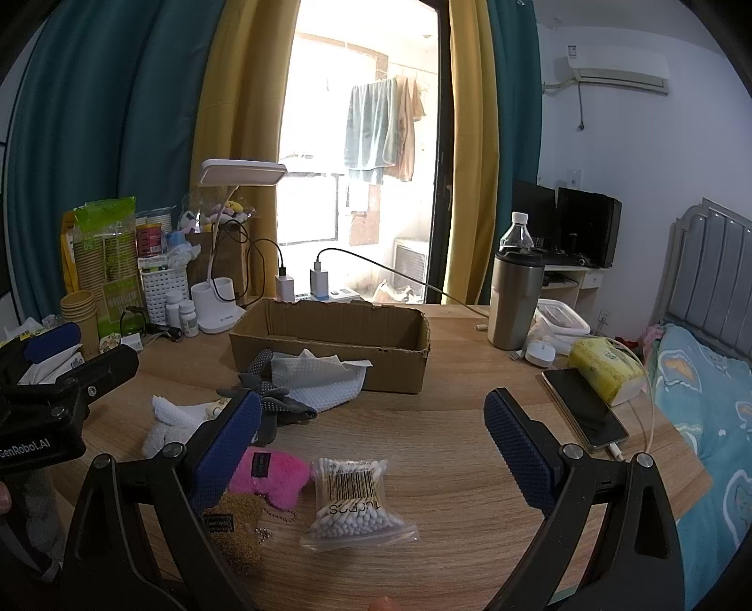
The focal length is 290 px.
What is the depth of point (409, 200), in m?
1.806
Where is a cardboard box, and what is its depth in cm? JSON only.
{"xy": [390, 336], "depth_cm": 45.3}
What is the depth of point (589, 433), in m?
0.252
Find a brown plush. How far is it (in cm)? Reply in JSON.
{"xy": [231, 522], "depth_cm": 15.3}
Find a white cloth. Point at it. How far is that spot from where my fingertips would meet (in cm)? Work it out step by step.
Where the fingertips would meet: at (373, 387), depth ~ 12.9 cm
White cloth: at (325, 382), depth ~ 31.9 cm
Ahead = object depth - fingertip depth = 31.9 - 12.9 = 19.0 cm
Right of the fingertips ~ -5.4 cm
Down from the fingertips ~ 4.9 cm
Total distance = sqrt(ahead**2 + right**2 + down**2) = sqrt(19.0**2 + (-5.4)**2 + 4.9**2) = 20.4 cm
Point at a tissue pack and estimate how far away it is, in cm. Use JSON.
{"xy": [612, 372], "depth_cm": 29.4}
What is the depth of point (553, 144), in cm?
156.9
